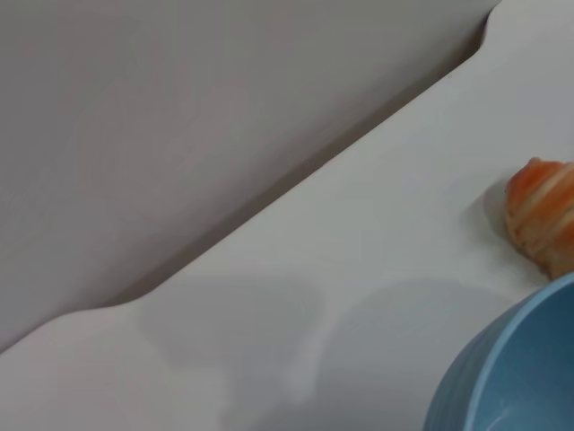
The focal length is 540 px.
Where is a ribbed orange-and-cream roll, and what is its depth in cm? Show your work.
Pixel: (539, 211)
Edges: (539, 159), (539, 265)
Size in pixels = 265 - 159 = 106 px
Physical size: about 6.3 cm
Depth = focal length * physical size / size in pixels = 540 * 6.3 / 106 = 32.1 cm
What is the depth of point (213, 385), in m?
0.299
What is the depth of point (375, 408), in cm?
29.0
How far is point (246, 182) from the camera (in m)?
0.367
